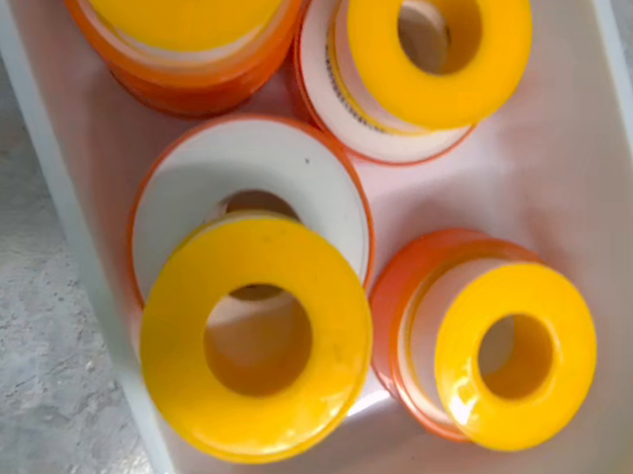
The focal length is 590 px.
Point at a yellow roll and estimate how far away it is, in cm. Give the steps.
Location: (258, 405)
Endpoints: (189, 442), (321, 237)
Size in the image = sqrt((321 - 189)^2 + (442 - 237)^2) = 244 px
Actual size: about 5.7 cm
Distance = focal length * actual size / size in the image = 590 * 5.7 / 244 = 13.8 cm
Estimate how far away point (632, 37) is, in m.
0.244
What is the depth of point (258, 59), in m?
0.168
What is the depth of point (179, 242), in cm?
15.5
